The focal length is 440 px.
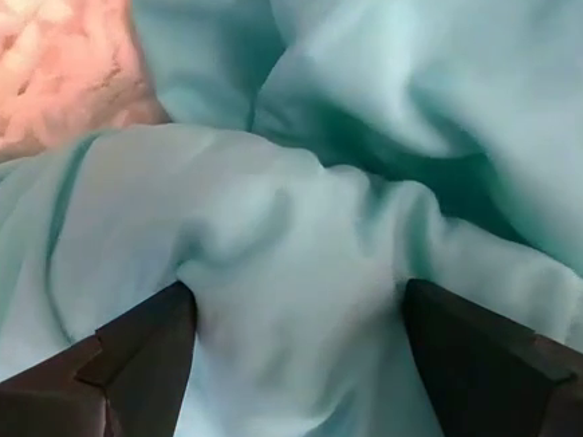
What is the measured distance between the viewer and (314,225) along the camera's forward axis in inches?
3.93

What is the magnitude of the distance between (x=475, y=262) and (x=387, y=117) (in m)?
0.039

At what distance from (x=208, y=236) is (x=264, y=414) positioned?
0.137 ft

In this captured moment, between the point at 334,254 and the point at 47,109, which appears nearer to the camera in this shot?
the point at 334,254

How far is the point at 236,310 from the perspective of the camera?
0.095 m

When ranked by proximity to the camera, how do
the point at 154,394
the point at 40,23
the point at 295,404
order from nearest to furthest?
1. the point at 154,394
2. the point at 295,404
3. the point at 40,23

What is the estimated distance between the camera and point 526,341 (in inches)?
2.92

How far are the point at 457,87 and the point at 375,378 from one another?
6.9 cm

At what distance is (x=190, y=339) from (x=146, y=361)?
0.080 ft

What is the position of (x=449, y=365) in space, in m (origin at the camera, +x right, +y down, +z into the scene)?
(0.031, 0.029, 0.087)

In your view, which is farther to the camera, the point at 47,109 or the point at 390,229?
the point at 47,109

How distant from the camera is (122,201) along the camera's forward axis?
0.104 metres

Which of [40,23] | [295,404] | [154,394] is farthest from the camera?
[40,23]

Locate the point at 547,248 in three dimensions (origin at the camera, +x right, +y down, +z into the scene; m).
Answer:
(0.060, 0.007, 0.106)

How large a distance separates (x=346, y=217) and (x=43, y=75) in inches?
5.10

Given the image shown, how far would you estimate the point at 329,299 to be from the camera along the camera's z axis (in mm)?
97

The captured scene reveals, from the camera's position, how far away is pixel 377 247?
102 millimetres

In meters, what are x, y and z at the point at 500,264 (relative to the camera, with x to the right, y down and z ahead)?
(0.046, 0.010, 0.100)

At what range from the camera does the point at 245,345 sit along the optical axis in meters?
0.094

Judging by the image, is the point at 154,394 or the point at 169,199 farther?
the point at 169,199

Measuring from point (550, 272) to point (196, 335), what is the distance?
0.080 meters

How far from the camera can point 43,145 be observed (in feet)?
0.524

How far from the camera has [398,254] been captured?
0.340ft
